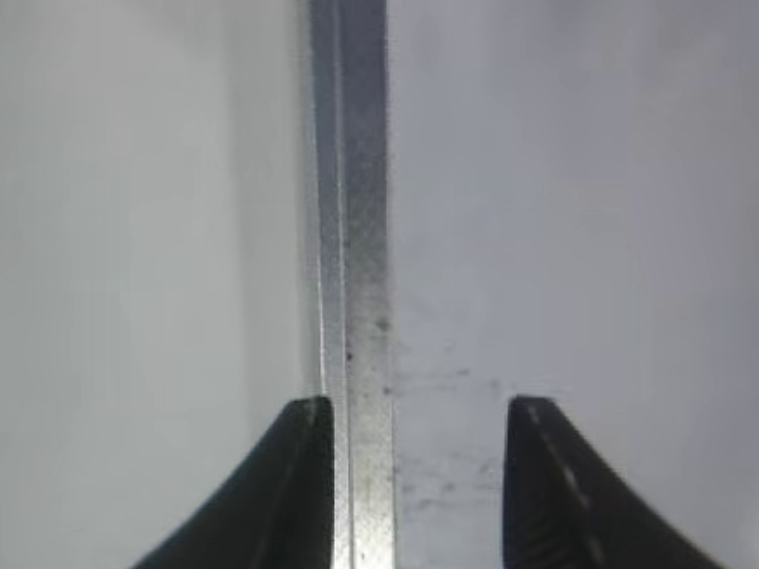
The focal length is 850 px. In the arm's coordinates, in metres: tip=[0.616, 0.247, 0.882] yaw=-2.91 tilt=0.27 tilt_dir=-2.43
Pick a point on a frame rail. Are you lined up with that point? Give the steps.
Frame rail: pixel (349, 195)
Spot straight below the gripper: (336, 308)
Gap right in the image ≈ 0.003 m
Gap up in the image ≈ 0.026 m
Image right, in the arm's axes = (cos(yaw), sin(yaw)) = (cos(-2.91), sin(-2.91)) = (-0.973, -0.230)
Image up, in the arm's axes = (-sin(yaw), cos(yaw)) = (0.230, -0.973)
Move = gap right × image right + gap up × image up = 0.003 × (-0.973, -0.230) + 0.026 × (0.230, -0.973) = (0.003, -0.026) m
Target = tip + move = (0.616, 0.247) + (0.003, -0.026) = (0.619, 0.221) m
Distance to move = √(0.003² + (-0.026)²) = 0.026 m
Lined up (within 0.02 m)? 0.026 ≥ 0.02, so no
